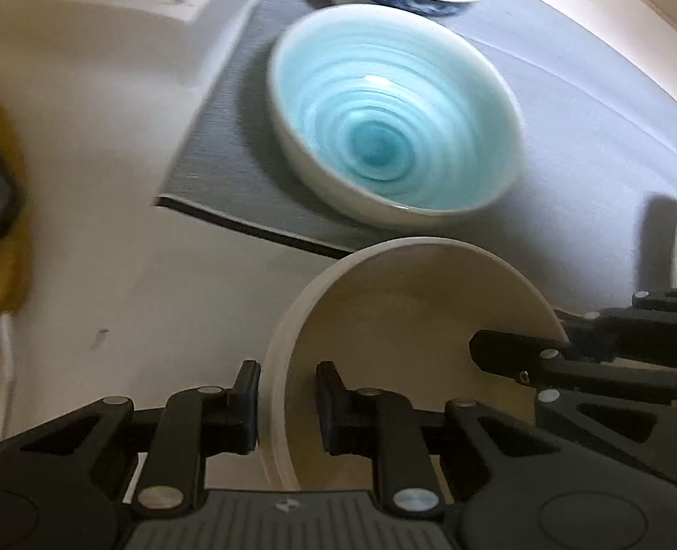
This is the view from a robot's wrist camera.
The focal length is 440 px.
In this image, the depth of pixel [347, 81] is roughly 9 inches.
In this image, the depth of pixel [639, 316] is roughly 6 inches.
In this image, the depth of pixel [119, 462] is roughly 3 inches.
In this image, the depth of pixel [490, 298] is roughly 7 inches.
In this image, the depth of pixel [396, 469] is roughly 3 inches.
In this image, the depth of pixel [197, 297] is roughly 7 inches.
